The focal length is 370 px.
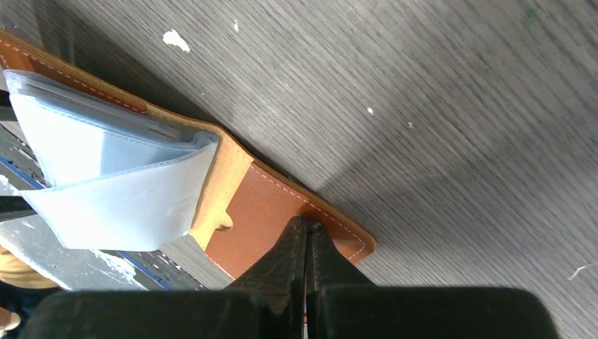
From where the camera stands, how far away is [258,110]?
0.406 feet

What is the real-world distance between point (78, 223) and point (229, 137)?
2.81 inches

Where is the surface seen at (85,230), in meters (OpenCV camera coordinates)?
(-0.087, 0.025, 0.151)

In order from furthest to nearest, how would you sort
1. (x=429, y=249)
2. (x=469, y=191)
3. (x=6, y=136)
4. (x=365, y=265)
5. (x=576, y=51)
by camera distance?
1. (x=6, y=136)
2. (x=365, y=265)
3. (x=429, y=249)
4. (x=469, y=191)
5. (x=576, y=51)

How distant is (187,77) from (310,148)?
5.0 cm

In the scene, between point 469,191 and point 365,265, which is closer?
point 469,191

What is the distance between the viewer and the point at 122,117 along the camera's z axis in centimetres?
13.1

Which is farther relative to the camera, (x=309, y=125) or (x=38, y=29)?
(x=38, y=29)

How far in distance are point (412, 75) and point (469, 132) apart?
21mm

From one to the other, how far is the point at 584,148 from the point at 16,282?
107.2 centimetres

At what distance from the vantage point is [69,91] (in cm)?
12.7

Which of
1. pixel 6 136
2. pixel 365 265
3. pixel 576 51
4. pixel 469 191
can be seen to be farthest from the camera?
pixel 6 136

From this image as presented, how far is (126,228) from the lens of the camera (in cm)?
15.6

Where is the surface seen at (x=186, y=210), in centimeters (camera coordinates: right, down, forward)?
(-5.1, 1.9, 16.7)

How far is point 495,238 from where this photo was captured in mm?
110

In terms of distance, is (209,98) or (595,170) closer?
(595,170)

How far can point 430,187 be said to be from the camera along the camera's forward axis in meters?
0.11

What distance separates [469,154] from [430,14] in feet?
0.12

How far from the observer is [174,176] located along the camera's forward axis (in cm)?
14.3

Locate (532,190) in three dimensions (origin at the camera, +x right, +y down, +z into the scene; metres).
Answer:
(0.061, 0.005, 0.093)

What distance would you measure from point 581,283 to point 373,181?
6.9 cm

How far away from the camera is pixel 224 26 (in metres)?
0.11

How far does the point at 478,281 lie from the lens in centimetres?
12.6
